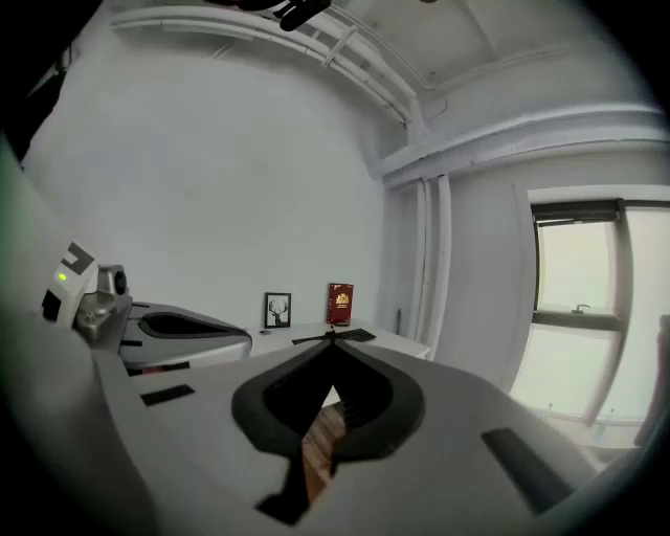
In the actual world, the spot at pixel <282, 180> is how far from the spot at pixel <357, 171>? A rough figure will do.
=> approximately 704 mm
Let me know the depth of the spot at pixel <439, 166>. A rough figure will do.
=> approximately 1024 mm
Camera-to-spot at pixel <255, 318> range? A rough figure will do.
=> approximately 819 mm
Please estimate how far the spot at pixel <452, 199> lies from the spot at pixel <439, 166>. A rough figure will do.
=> approximately 317 mm
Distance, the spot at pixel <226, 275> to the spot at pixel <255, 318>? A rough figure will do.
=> approximately 289 mm
